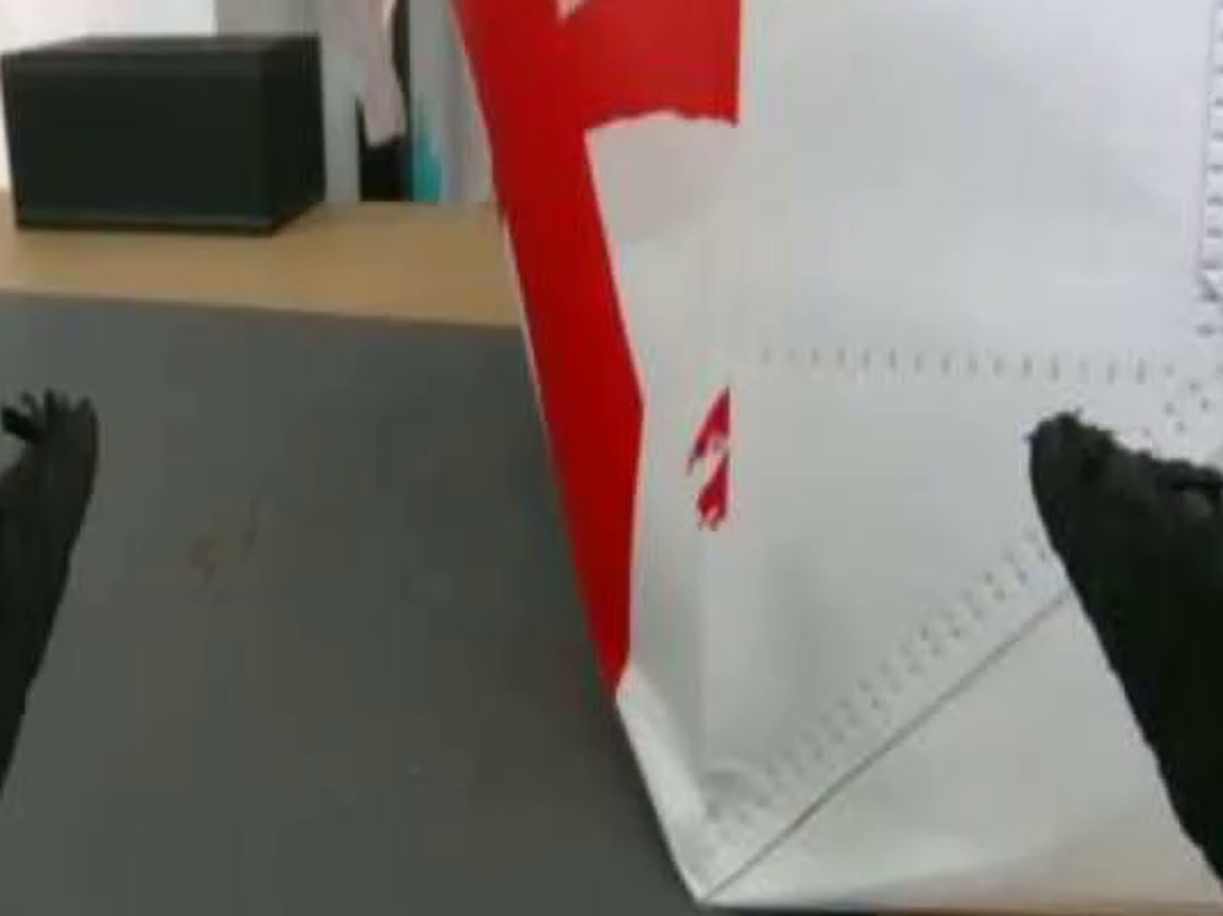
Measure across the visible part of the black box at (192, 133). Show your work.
Physical size ≈ 22.7 cm
Endpoints: (8, 136), (322, 131)
Size in pixels = √((322 - 8)² + (136 - 131)²) = 314 px
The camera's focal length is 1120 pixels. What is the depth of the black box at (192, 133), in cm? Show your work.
Depth = focal length · physical size / size in pixels = 1120 · 22.7 / 314 = 81.0 cm
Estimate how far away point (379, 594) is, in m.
0.40
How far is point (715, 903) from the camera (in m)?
0.27
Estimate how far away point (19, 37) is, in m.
0.93
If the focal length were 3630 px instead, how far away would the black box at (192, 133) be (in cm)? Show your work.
Depth = focal length · physical size / size in pixels = 3630 · 22.7 / 314 = 262.4 cm
